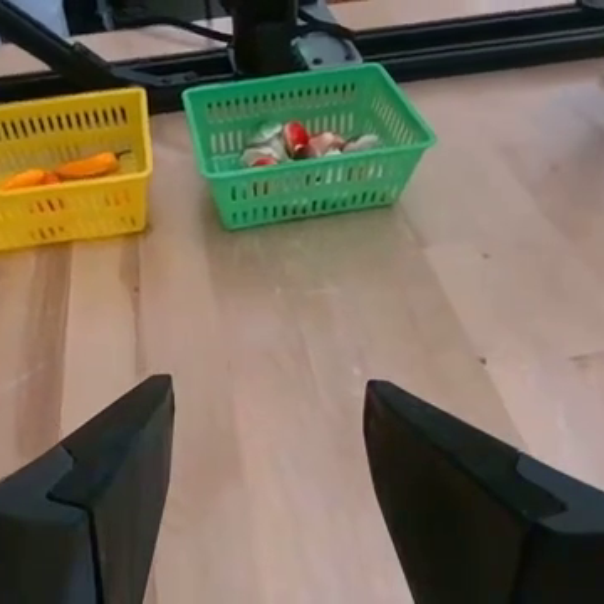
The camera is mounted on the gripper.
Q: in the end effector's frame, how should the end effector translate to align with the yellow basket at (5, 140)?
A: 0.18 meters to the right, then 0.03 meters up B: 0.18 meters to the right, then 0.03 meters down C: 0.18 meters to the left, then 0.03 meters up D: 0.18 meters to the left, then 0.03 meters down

C

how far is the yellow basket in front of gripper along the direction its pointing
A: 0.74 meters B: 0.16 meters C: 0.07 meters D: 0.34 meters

D

